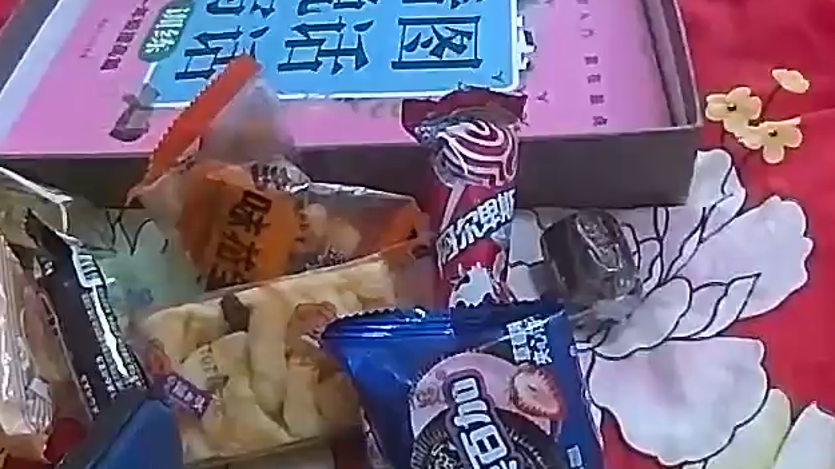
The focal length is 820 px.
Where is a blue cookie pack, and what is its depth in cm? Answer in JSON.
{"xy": [477, 421], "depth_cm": 19.8}
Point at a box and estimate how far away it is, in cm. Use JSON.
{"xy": [76, 83], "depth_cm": 34.4}
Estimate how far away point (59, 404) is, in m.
0.210
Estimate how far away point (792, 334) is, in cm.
24.1
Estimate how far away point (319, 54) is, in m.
0.352
